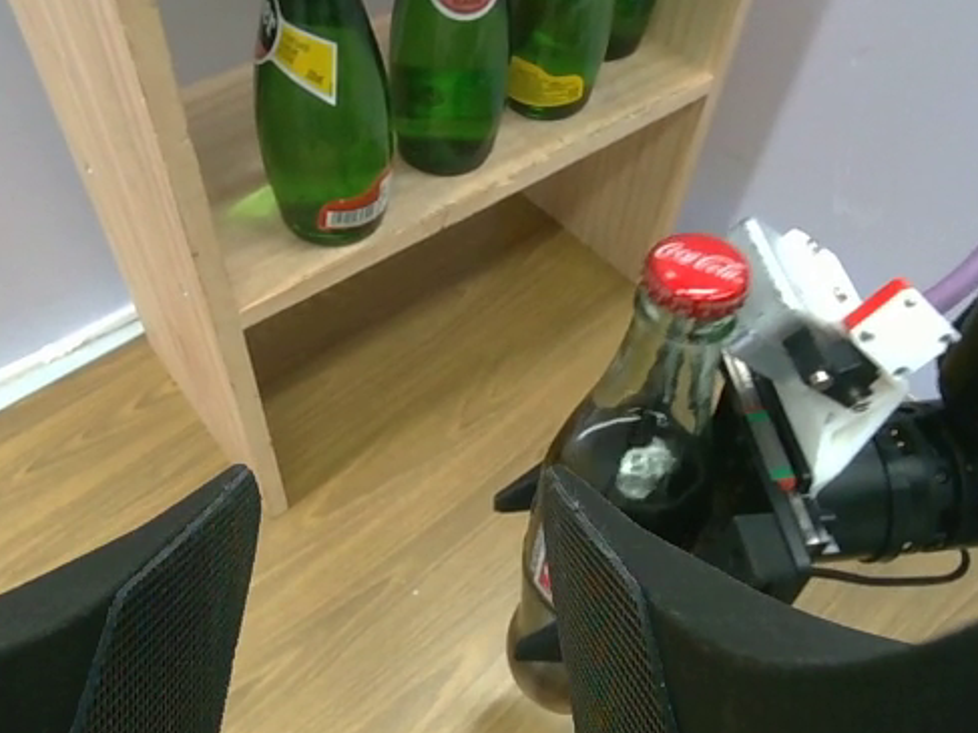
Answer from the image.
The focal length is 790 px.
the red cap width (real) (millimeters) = 26
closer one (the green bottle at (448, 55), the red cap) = red cap
